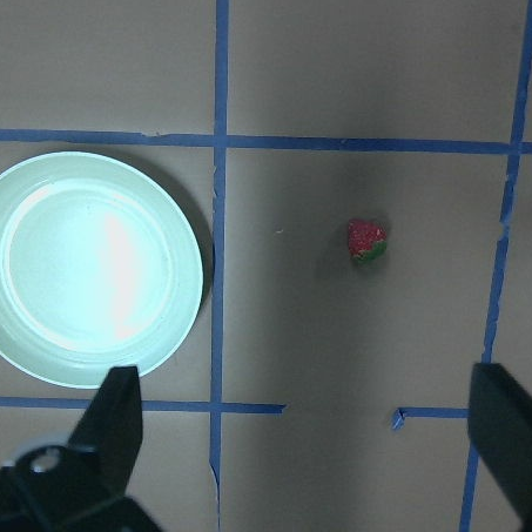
the plate at column 81, row 267 offset left or right - Left by 17.2 cm.
the plate at column 81, row 267 observed depth - 46.3 cm.
